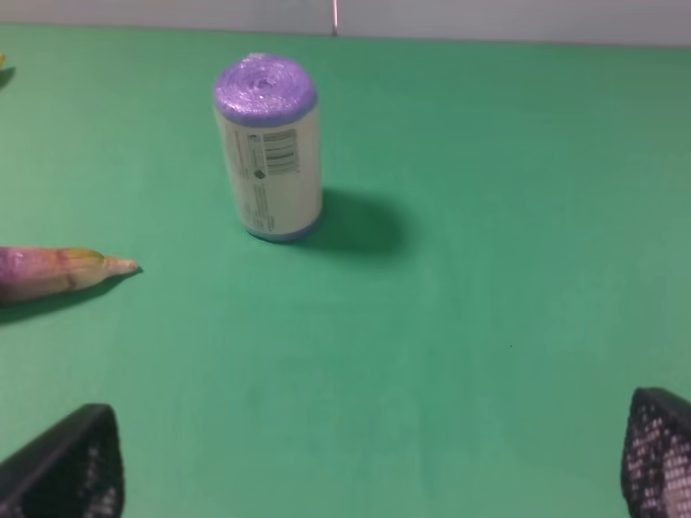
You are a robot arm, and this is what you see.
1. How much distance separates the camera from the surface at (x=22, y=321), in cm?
It's roughly 43.8 centimeters from the lens.
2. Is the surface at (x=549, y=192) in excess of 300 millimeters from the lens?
yep
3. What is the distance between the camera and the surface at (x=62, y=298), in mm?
Approximately 449 millimeters.
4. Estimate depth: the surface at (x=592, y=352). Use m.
Its depth is about 0.422 meters.
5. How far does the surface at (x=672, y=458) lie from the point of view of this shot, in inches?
It's 3.9 inches away.
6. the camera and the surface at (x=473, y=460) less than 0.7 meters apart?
yep
